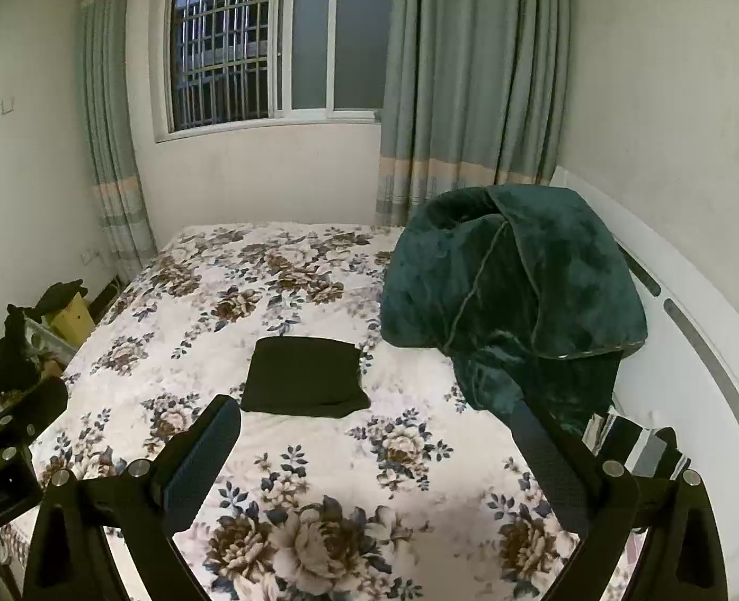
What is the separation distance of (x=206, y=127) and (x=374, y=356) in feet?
5.45

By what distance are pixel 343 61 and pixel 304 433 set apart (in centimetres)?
168.3

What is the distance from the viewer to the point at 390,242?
4.698 feet

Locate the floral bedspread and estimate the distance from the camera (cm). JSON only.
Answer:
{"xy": [293, 479], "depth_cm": 63.0}

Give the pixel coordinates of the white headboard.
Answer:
(706, 368)

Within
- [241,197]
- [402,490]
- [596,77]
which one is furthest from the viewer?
[241,197]

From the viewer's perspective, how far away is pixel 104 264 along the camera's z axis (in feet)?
5.88

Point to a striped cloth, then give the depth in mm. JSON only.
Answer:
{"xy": [637, 445], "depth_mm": 529}

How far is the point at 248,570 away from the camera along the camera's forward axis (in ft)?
1.46

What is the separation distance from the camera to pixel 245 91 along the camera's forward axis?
1536 mm

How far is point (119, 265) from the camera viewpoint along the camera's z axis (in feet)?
6.18

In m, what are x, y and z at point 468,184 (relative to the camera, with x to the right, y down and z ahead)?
(0.513, -0.603, 1.581)

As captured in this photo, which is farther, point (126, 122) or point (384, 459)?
point (126, 122)

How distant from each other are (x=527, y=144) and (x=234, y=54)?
1703 mm

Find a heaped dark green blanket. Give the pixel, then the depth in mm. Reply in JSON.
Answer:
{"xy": [515, 294], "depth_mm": 897}

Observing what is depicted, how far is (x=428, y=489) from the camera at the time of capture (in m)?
0.63

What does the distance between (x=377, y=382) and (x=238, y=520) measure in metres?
0.50

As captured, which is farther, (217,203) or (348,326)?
(217,203)

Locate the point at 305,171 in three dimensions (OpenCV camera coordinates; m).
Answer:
(-0.345, -0.687, 1.645)

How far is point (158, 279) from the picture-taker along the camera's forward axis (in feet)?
3.94

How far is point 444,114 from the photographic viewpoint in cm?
136.2
